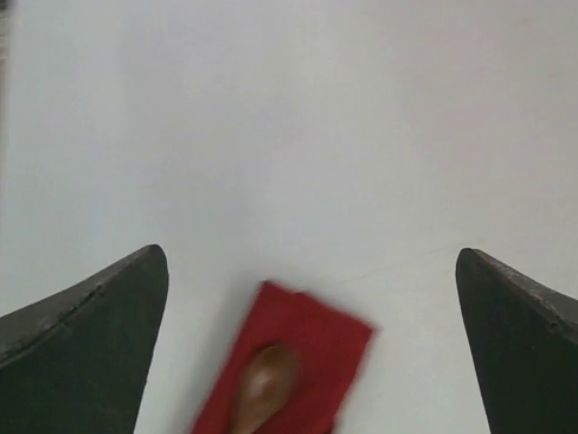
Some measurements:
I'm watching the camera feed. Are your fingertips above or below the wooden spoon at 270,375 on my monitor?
above
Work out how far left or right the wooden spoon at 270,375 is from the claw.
left: 2.6 cm
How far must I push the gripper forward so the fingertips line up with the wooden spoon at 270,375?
4.3 cm
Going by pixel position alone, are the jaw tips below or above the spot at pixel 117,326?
above
